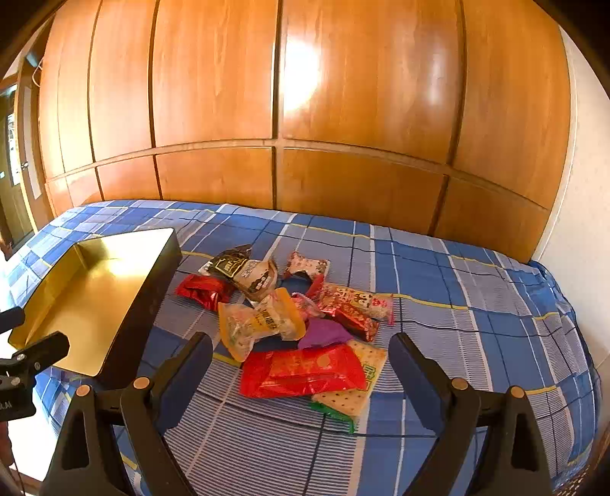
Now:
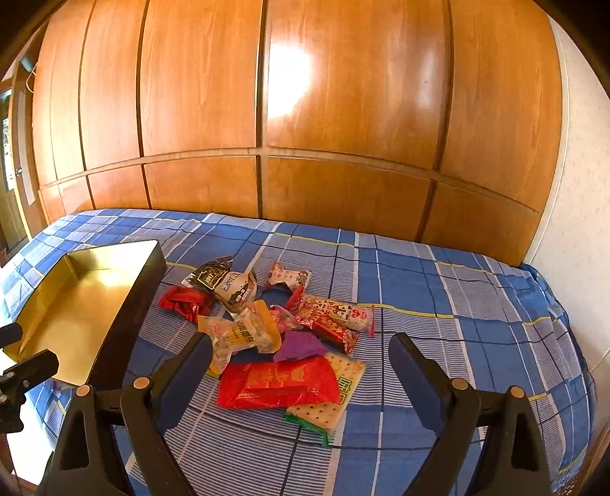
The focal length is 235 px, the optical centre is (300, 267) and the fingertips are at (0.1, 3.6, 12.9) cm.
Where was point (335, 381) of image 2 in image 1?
[360, 368]
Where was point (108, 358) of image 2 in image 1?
[121, 348]
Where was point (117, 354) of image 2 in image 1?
[131, 344]
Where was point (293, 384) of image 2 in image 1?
[319, 371]
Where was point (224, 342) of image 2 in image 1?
[246, 330]
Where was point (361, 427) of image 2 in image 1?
[385, 415]
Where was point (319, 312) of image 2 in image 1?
[340, 300]
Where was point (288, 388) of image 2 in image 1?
[313, 375]
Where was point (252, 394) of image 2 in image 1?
[276, 382]
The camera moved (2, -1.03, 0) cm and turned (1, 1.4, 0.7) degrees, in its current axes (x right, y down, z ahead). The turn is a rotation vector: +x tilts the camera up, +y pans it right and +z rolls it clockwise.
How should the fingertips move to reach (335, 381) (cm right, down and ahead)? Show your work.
In image 1: (360, 368)
Lens distortion: too large to triangulate
Depth ≈ 20.1 cm
Right of the camera ≈ 3.3 cm
Down from the camera ≈ 10.7 cm
From the fingertips = (right, down, depth) - fingertips = (3.3, 10.7, 20.1) - (0.1, 3.6, 12.9) = (3.2, 7.1, 7.2) cm
If I closed now, would that point be between the fingertips? no
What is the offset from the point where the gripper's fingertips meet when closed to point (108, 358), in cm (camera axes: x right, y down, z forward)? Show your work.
In image 1: (121, 348)
Lens distortion: too large to triangulate
Depth ≈ 17.4 cm
Right of the camera ≈ -20.4 cm
Down from the camera ≈ 9.7 cm
From the fingertips = (right, down, depth) - fingertips = (-20.4, 9.7, 17.4) - (0.1, 3.6, 12.9) = (-20.5, 6.1, 4.5) cm
If I closed now, would that point be between the fingertips? no
